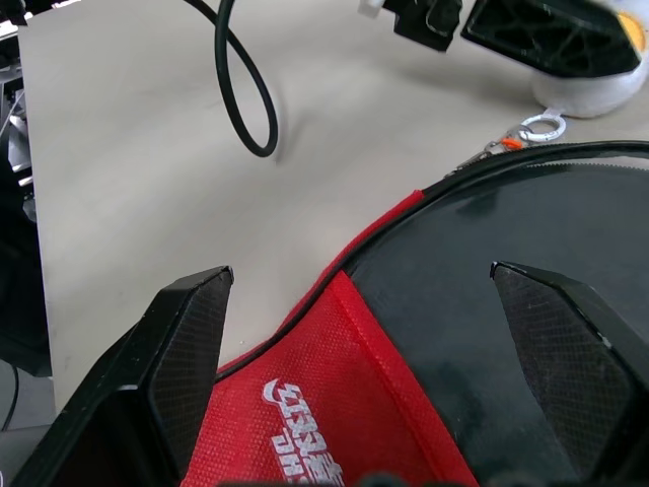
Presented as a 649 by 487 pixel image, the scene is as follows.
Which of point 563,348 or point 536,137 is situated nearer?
point 563,348

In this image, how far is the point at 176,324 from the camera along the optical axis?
0.069 metres

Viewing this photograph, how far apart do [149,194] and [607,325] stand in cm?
22.9

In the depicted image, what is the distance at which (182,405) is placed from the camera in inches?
2.74

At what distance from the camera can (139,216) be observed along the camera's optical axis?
0.745ft

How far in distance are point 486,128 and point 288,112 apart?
0.378 ft

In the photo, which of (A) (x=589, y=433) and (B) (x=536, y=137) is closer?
(A) (x=589, y=433)

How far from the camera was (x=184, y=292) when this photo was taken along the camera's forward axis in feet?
0.255

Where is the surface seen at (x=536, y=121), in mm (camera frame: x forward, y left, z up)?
(204, -112, 63)

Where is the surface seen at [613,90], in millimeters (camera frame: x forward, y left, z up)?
(184, -137, 71)

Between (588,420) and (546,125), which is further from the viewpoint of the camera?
(546,125)

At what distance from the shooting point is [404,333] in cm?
15.1

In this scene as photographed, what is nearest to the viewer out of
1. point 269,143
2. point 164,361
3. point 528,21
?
point 164,361

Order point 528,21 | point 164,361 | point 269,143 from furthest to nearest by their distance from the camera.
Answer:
1. point 269,143
2. point 528,21
3. point 164,361

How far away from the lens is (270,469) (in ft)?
0.417

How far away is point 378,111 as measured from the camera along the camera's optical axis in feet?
0.770

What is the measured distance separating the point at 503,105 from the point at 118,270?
0.225 metres

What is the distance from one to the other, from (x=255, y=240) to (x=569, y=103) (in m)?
0.169

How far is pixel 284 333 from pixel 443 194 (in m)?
0.092

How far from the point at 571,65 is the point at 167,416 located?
0.662ft

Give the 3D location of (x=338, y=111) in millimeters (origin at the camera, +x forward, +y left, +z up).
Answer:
(241, -12, 80)

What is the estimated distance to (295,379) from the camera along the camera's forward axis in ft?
0.471

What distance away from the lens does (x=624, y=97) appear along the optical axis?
0.617 ft
